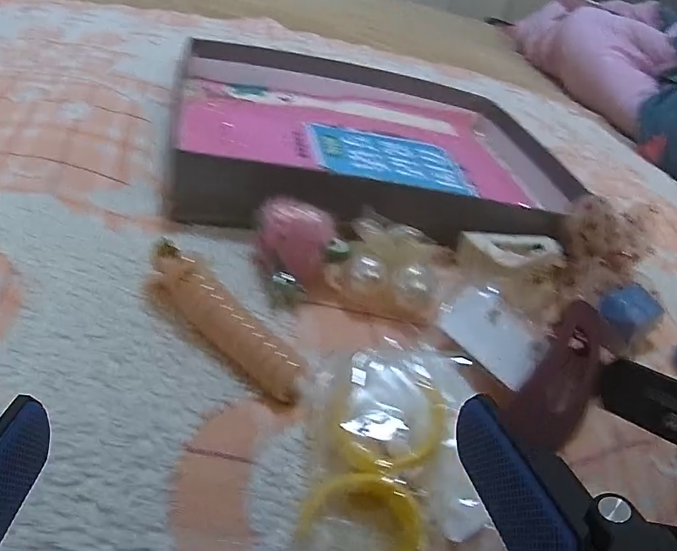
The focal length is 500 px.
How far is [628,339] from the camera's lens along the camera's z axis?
0.825 feet

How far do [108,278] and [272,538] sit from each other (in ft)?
0.403

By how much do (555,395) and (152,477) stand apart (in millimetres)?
153

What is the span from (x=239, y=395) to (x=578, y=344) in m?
0.157

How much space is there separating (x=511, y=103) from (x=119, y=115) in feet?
1.800

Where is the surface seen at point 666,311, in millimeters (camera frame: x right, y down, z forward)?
(248, 27, 318)

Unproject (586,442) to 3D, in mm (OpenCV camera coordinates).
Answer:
(112, 72, 194)

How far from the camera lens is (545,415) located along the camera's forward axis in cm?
17.9

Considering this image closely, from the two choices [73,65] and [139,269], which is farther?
[73,65]

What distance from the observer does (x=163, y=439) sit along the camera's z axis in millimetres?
146

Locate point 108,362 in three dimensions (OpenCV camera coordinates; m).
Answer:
(-0.079, 0.031, 0.160)

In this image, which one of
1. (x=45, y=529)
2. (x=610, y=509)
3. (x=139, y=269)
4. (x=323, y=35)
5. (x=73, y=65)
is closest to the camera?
(x=610, y=509)

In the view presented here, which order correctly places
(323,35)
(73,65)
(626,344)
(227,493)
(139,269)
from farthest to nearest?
(323,35) > (73,65) > (626,344) > (139,269) > (227,493)

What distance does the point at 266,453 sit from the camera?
15.4cm

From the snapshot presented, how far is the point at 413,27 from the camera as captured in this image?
107.7cm

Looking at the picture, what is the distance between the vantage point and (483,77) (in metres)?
0.765

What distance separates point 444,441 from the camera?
164 millimetres

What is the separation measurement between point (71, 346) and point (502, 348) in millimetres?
176

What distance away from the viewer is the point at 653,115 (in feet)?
2.433

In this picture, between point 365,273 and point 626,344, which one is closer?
point 365,273

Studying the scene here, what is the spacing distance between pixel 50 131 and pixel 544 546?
328 millimetres

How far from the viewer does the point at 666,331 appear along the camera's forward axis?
296 mm
